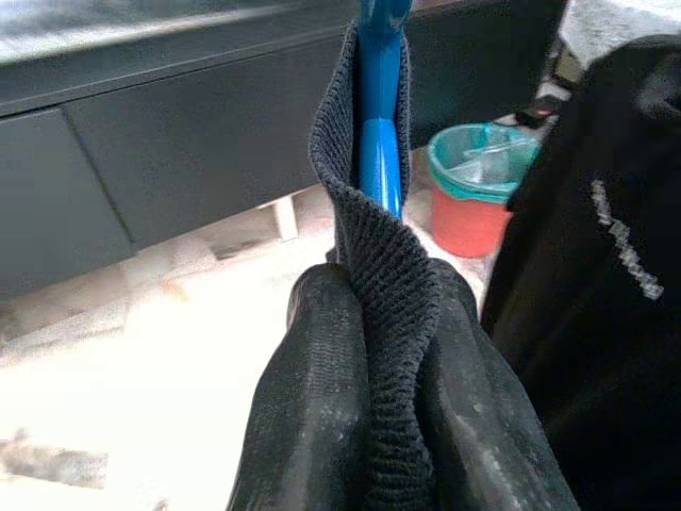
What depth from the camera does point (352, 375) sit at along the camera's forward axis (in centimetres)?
5.9

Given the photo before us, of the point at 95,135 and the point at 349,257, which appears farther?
the point at 95,135

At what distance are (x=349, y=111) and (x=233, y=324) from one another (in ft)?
2.970

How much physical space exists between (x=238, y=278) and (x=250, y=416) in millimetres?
1010

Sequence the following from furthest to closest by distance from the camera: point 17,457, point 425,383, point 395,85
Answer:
point 17,457 → point 395,85 → point 425,383

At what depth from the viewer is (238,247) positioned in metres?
1.107

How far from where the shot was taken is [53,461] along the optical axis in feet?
2.511

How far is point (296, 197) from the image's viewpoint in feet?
4.044

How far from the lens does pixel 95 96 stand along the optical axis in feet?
2.051

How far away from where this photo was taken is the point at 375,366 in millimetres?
65

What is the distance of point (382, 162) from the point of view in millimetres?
103

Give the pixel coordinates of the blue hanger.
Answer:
[381, 160]

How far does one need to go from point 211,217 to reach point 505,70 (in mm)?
775

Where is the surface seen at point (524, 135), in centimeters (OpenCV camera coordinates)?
(38.6, -26.0, 93.9)

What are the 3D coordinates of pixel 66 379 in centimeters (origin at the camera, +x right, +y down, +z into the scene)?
(-57.4, 25.5, 86.9)

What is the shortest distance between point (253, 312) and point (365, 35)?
919mm

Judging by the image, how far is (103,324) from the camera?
0.956 meters

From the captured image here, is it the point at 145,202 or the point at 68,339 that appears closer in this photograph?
the point at 145,202
